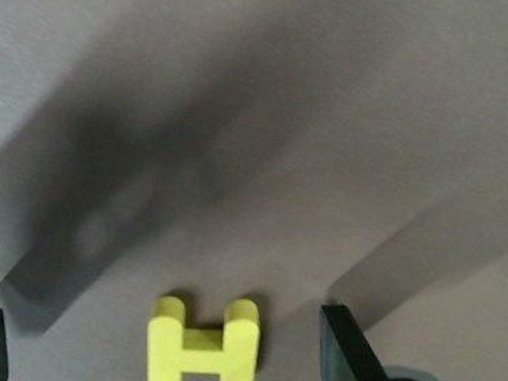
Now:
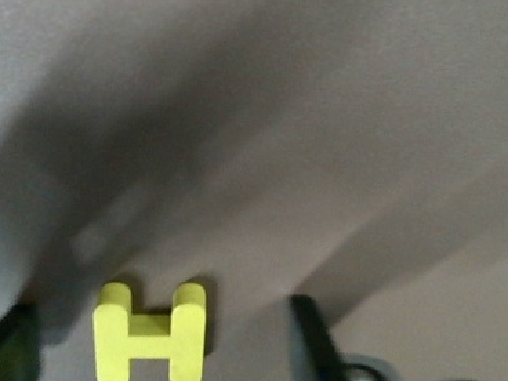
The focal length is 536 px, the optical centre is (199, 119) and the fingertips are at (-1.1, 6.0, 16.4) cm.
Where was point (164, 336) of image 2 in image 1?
[216, 351]
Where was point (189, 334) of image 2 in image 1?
[242, 350]
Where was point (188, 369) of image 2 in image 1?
out of view
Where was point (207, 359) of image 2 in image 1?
[258, 376]
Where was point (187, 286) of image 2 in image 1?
[240, 302]
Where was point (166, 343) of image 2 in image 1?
[217, 357]
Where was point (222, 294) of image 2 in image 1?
[271, 308]
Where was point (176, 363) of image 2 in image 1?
[226, 379]
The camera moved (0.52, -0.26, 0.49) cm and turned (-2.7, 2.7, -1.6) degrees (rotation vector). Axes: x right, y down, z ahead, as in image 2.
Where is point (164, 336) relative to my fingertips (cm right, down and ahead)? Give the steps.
In image 1: (216, 351)
Lens distortion: small
Without the rotation = (216, 351) rotated by (2.7, -2.7, 1.6) degrees = (185, 322)
Parallax in x = 185 - 164 = 21 px
Pixels from centre = 185 - 199 = -14 px
Depth = (focal length × move right - pixels from centre × move ahead) / parallax = (536 × 0.52 - (-14) × 0.49) / 21 = (278.72 - (-6.86)) / 21 = 285.58 / 21 = 13.6 cm
Right of the camera = (x - centre x) × depth / focal length = (164 - 199) × 13.6 / 536 = -0.9 cm
Down from the camera = (y - centre y) × depth / focal length = (336 - 119) × 13.6 / 536 = 5.5 cm
From the fingertips = (right, down, depth) - fingertips = (-0.9, 5.5, 13.6) - (-1.1, 6.0, 16.4) = (0.2, -0.5, -2.8) cm
Between the fingers? maybe
